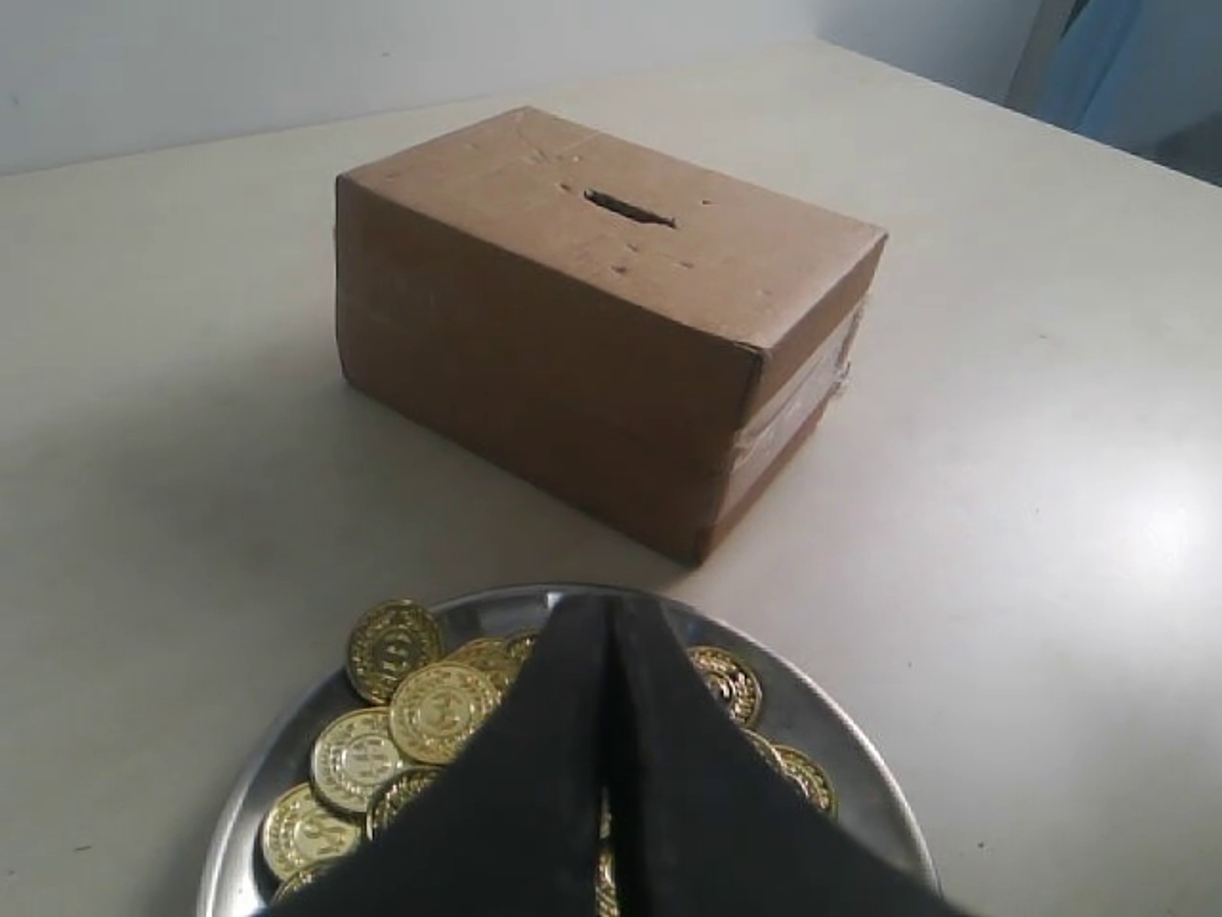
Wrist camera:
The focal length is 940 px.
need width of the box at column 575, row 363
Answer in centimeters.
22.9 cm
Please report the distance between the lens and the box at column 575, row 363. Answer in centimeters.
35.6 cm
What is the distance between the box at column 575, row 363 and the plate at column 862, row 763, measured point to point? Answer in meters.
0.169 m
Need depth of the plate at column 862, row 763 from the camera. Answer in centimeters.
30.2 cm
